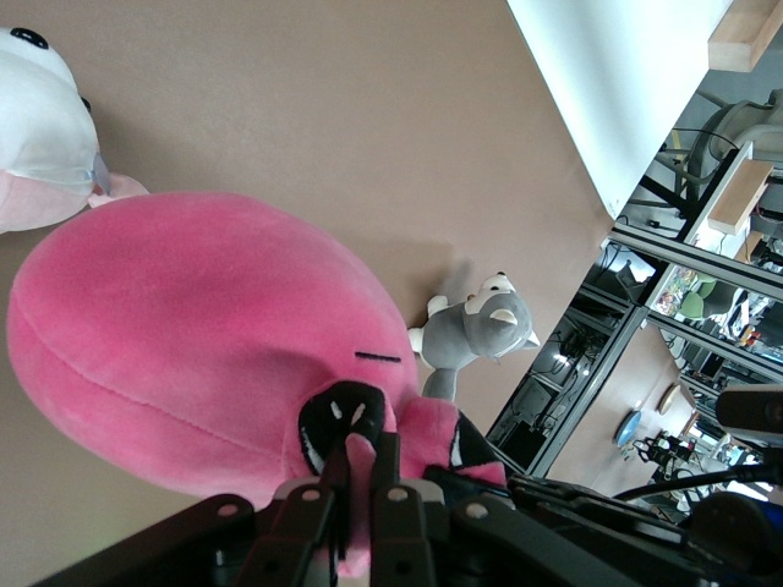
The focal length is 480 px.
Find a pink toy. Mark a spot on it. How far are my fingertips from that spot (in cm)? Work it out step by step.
Where the fingertips would meet: at (365, 478), depth ≈ 16.4 cm
Pink toy: at (191, 330), depth ≈ 17.7 cm
Ahead = object depth - fingertip depth = 17.7 - 16.4 = 1.3 cm
Right of the fingertips ≈ -6.6 cm
Down from the fingertips ≈ -5.0 cm
Straight-line distance = sqrt(ahead^2 + right^2 + down^2) = sqrt(1.3^2 + (-6.6)^2 + (-5.0)^2) = 8.4 cm
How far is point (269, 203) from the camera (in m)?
0.528
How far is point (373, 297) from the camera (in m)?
0.213
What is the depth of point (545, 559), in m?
0.093
